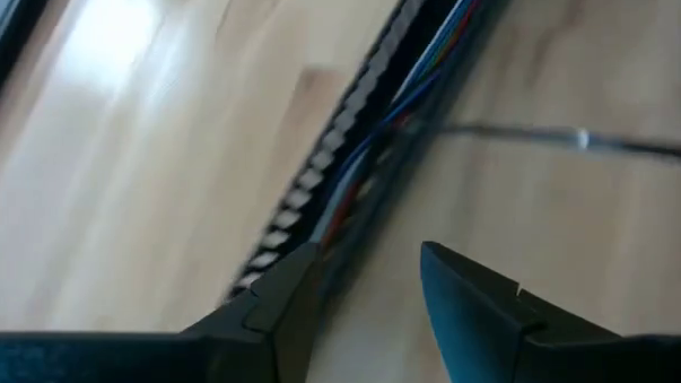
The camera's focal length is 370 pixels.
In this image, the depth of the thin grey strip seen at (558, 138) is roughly 0.218 m.
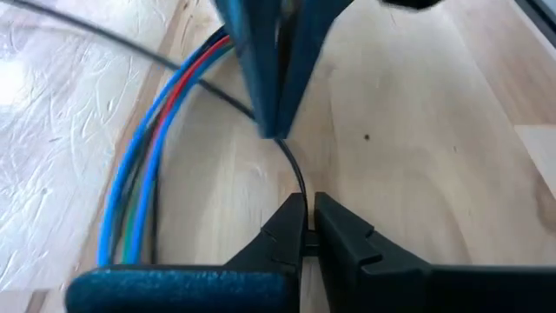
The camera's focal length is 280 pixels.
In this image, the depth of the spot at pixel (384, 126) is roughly 0.131 m.
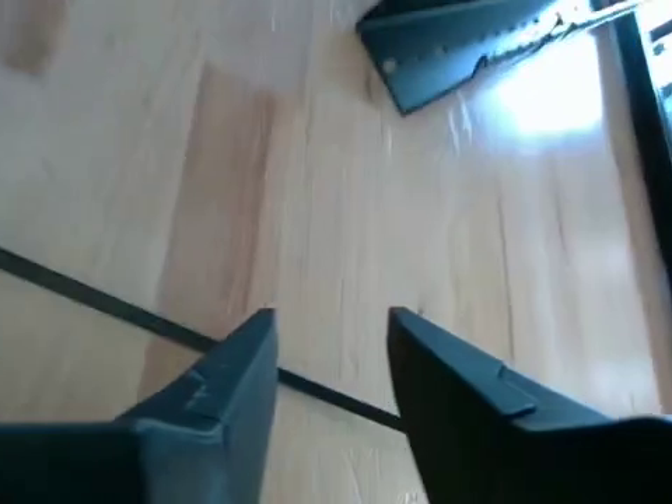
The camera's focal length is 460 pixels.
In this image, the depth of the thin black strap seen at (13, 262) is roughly 0.106 m.
